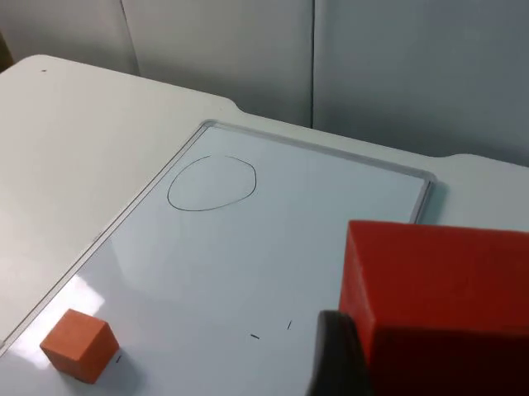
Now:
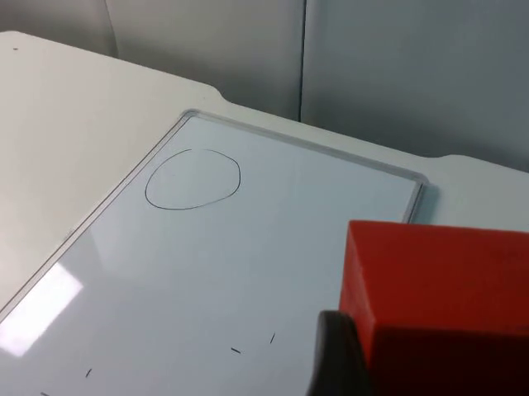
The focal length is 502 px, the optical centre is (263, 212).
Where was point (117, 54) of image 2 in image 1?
[139, 72]
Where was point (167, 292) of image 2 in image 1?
[189, 285]
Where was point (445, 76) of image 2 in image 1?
[449, 79]
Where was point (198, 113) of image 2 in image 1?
[216, 123]
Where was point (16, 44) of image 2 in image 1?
[45, 67]
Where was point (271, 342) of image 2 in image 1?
[288, 329]
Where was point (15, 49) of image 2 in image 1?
[43, 71]
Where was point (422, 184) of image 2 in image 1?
[430, 182]
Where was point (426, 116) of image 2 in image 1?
[432, 119]
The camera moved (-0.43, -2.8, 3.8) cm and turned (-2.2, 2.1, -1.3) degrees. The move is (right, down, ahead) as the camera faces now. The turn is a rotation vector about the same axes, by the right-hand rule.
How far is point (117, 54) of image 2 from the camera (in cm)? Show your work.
Match in image 1: (139, 72)
Lens distortion: small
With the camera's turn undone = (139, 72) rotated by (2.2, -2.1, 1.3) degrees = (121, 46)
Shift in y = 46 - 54 = -8 px, too small to triangulate
Depth by eye ≈ 101.0 cm
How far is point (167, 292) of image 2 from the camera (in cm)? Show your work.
Match in image 1: (189, 285)
Lens distortion: small
With the camera's turn undone = (189, 285) rotated by (2.2, -2.1, 1.3) degrees = (169, 264)
Shift in y = 264 - 292 = -28 px
Pixels from centre = 264 - 212 = 52 px
Depth = (focal length · move down - pixels from centre · move ahead) / shift = (502 · (-2.8) - 52 · 3.8) / (-28) = (-1405.6 - 197.6) / (-28) = -1603.2 / (-28) = 57.3 cm
